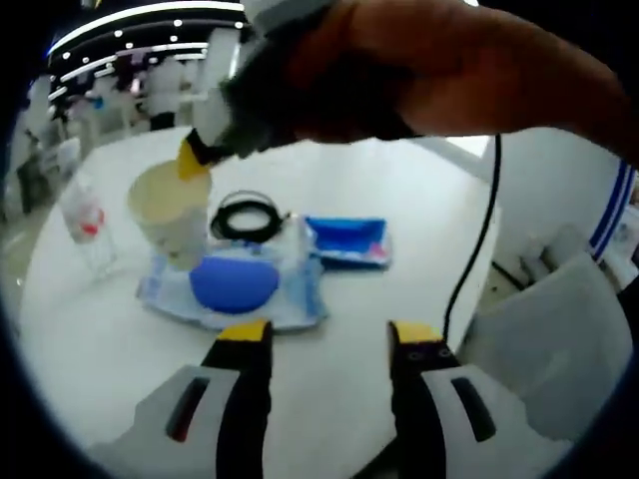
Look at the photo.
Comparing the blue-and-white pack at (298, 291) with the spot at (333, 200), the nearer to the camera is the blue-and-white pack at (298, 291).
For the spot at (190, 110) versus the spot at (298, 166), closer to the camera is the spot at (298, 166).
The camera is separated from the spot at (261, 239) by 28.7 cm.
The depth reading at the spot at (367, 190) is 53.3 cm.
